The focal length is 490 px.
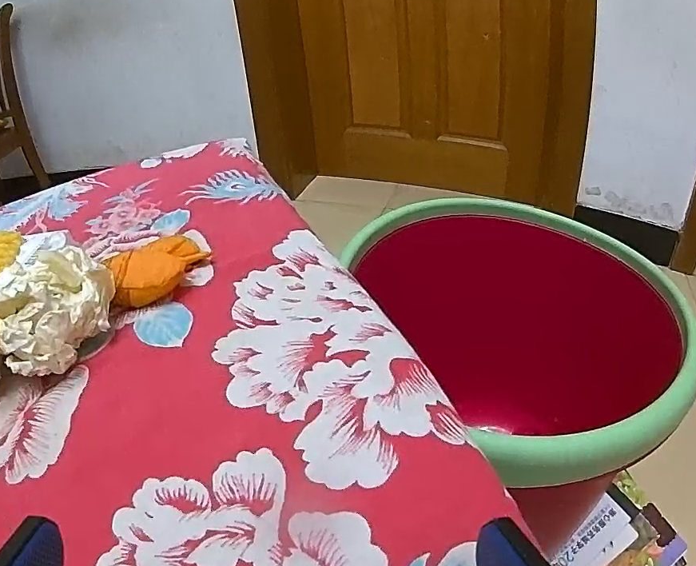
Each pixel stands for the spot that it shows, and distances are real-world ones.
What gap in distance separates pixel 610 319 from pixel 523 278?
0.275ft

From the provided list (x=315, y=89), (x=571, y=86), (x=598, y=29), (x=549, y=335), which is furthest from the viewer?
(x=315, y=89)

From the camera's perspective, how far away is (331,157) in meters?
1.718

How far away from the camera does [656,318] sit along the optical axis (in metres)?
0.298

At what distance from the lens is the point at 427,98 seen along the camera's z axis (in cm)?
150.4

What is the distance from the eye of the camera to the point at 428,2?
1318 mm

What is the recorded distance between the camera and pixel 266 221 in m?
0.333

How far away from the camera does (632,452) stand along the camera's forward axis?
0.655ft

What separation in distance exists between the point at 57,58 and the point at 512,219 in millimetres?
1811

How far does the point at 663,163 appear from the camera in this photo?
1.156 metres

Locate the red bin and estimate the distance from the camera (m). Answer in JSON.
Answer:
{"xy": [519, 346], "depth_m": 0.443}

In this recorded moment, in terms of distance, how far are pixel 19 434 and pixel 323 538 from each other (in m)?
0.148

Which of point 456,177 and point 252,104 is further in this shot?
point 456,177

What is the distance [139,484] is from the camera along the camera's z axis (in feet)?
0.537

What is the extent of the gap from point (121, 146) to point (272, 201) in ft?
5.231

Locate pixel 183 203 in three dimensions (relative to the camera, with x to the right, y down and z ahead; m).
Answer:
(-0.128, -0.066, 0.373)

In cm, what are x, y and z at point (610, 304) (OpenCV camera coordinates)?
(21.1, 0.8, 35.5)
